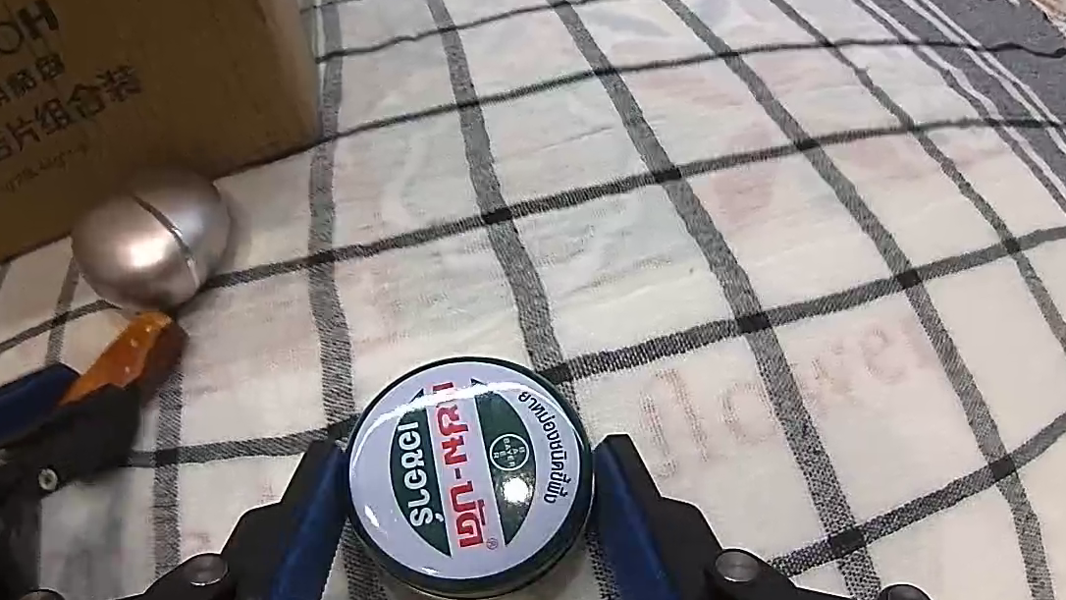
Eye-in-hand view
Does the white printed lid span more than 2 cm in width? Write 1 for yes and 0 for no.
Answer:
1
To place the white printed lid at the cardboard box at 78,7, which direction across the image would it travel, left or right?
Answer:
left
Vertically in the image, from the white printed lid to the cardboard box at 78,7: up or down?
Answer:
up
